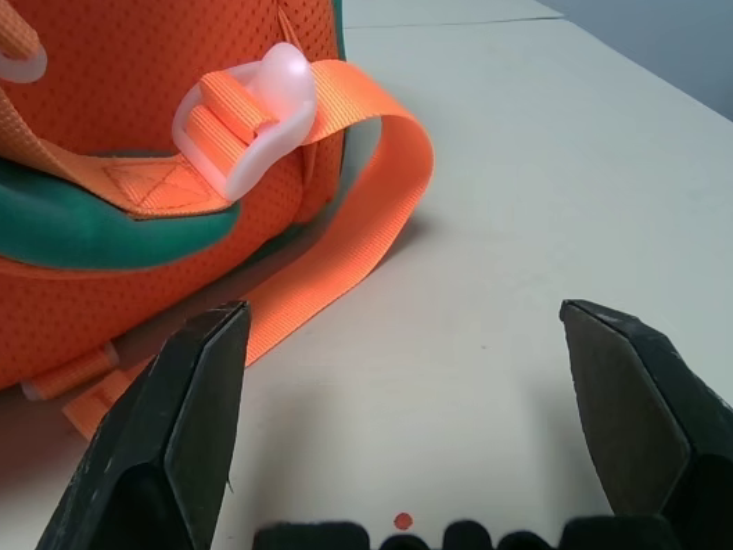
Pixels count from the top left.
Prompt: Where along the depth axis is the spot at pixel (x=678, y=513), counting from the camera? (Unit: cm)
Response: 8.1 centimetres

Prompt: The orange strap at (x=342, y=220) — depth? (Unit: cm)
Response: 21.8 centimetres

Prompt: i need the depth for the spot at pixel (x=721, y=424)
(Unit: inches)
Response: 3.1 inches

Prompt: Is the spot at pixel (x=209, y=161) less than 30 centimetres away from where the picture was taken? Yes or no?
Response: Yes

